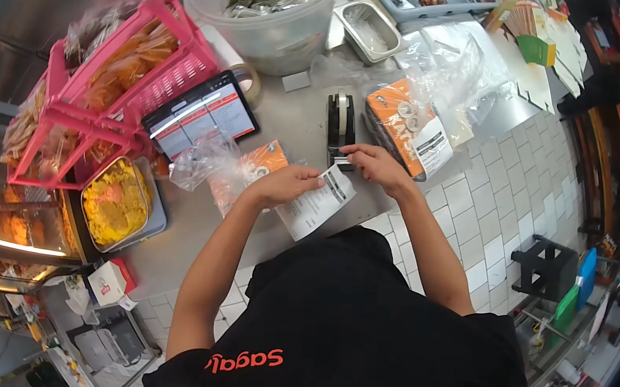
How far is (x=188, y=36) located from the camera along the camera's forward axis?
340mm

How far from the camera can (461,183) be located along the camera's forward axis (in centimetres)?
136.4

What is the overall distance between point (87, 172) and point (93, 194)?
167mm

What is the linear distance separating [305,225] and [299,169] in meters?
0.103

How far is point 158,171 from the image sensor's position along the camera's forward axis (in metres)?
0.567

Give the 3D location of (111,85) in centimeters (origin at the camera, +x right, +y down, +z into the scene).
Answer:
(-40.9, -22.1, 34.2)

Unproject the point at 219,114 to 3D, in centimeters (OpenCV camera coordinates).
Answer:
(-19.7, -17.5, 49.1)

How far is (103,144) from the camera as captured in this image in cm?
50.7

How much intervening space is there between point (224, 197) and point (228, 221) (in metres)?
0.137

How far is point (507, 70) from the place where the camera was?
0.470 metres

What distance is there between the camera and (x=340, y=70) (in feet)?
1.536

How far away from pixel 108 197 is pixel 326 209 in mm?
606

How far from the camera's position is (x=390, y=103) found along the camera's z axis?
16.47 inches

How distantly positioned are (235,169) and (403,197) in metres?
0.320

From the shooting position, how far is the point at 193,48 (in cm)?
37.3

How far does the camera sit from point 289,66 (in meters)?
0.501

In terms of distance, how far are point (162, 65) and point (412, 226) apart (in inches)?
22.03

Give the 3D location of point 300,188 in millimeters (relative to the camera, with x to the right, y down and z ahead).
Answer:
(-17, -8, 406)
